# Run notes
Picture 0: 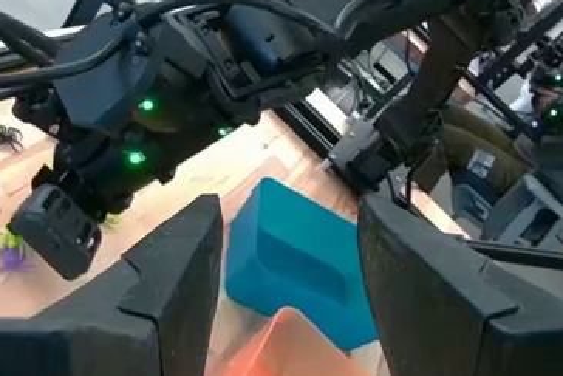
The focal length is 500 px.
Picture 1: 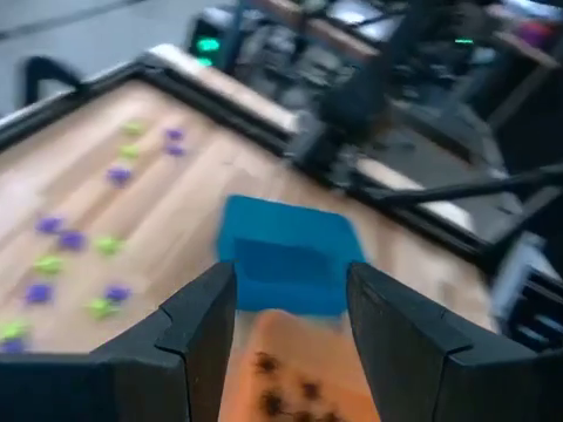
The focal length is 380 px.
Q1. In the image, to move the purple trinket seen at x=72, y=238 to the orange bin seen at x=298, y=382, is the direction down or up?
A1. down

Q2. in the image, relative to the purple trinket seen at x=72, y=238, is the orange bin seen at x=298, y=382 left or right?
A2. right

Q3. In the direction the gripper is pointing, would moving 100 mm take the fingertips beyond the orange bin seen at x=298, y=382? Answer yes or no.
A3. no

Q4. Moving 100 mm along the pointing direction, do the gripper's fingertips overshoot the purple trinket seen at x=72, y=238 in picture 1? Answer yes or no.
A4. no

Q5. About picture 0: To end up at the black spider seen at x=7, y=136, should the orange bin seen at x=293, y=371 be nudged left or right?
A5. left

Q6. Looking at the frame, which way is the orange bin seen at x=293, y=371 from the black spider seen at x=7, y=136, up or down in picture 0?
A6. down

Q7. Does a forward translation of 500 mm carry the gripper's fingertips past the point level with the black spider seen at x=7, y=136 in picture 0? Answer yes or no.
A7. yes

